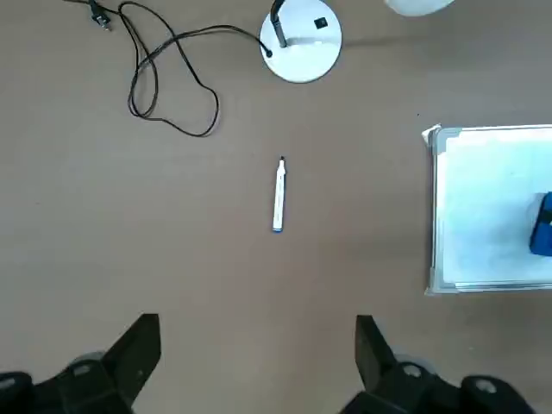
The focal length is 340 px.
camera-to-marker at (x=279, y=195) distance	0.605m
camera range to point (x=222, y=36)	0.584m
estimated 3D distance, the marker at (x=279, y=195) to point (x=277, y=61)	0.232m
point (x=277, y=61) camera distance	0.577m
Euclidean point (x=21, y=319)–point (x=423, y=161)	0.828m
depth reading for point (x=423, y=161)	0.593m
